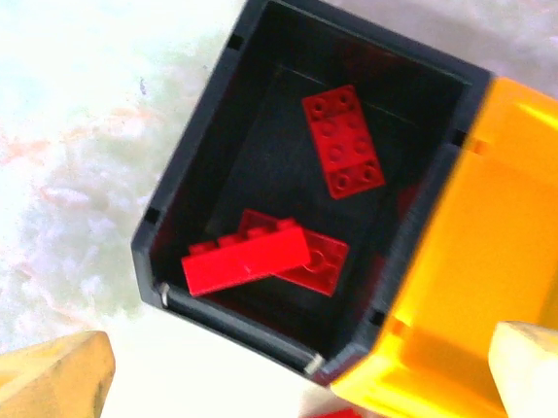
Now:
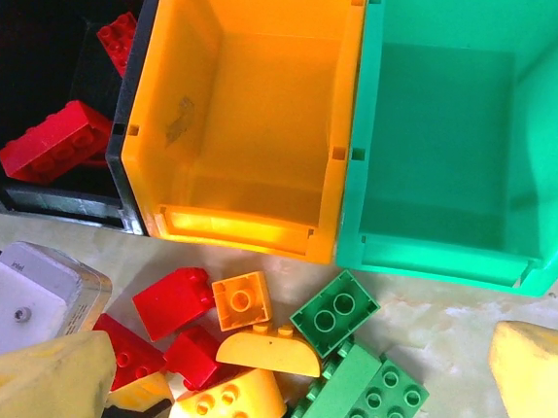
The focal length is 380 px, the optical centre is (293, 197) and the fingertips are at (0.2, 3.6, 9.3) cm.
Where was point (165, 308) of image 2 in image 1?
out of view
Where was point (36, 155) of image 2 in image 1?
[233, 280]
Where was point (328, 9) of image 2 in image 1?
out of view
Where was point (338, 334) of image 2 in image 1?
out of view
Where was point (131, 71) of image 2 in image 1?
[408, 244]
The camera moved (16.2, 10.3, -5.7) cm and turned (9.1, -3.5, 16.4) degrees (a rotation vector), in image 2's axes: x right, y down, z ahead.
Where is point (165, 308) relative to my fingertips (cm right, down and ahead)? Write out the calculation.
Match in image 1: out of view, so can't triangulate
Depth by eye ~ 23.9 cm
Right of the camera = (x - centre x) * depth / focal length = (165 - 293) * 23.9 / 380 = -8.1 cm
Down from the camera = (y - centre y) * depth / focal length = (308 - 197) * 23.9 / 380 = 7.0 cm
Offset = (right, down, depth) - fingertips = (-8.1, 7.0, 23.9) - (0.2, 3.6, 9.3) = (-8.3, 3.4, 14.6) cm
If I closed now, would that point be between the fingertips? no
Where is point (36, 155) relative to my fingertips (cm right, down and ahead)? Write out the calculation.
Match in image 1: (233, 280)
Lens distortion: small
With the camera's turn undone = (233, 280) rotated by (-9.1, 3.5, -16.4) degrees = (290, 356)
Shift in x = 290 - 36 = 254 px
Pixels from centre = 290 - 293 = -3 px
Depth = (focal length * move right - pixels from centre * move ahead) / shift = (380 * 16.2 - (-3) * (-5.7)) / 254 = (6156 - 17.1) / 254 = 6138.9 / 254 = 24.2 cm
Right of the camera ~ -16.6 cm
Down from the camera ~ -2.7 cm
Offset = (right, down, depth) - fingertips = (-16.6, -2.7, 24.2) - (0.2, 3.6, 9.3) = (-16.8, -6.3, 14.9) cm
If I closed now, would that point be between the fingertips? no
